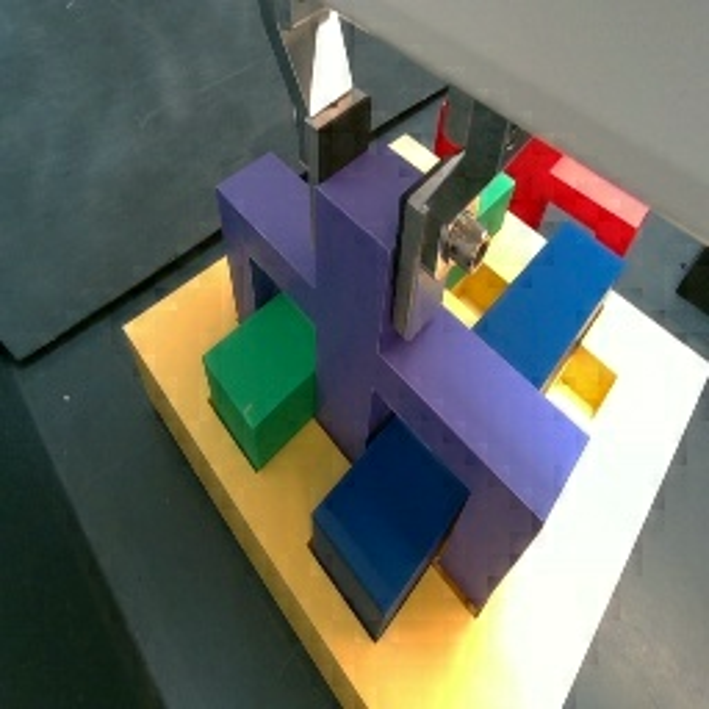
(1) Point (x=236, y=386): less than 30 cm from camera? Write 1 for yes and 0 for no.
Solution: 1
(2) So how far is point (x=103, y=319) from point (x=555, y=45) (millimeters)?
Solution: About 311 mm apart.
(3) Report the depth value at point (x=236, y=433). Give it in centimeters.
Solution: About 19.0 cm from the camera.
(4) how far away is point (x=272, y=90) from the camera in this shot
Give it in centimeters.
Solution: About 36.2 cm.
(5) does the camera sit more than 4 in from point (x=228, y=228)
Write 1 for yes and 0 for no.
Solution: 1
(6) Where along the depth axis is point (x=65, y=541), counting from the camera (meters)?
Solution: Roughly 0.205 m.
